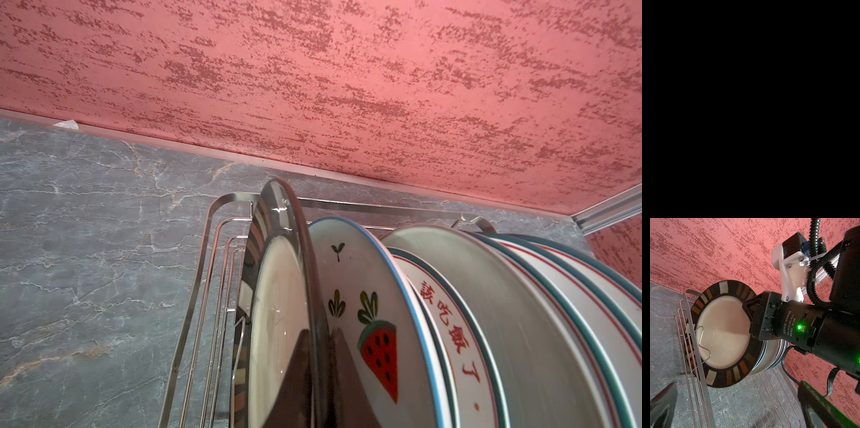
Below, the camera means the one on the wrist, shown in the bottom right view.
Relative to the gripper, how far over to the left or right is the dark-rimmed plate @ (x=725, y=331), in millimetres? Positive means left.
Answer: +26
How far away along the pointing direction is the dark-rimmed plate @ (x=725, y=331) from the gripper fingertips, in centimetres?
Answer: 17.8
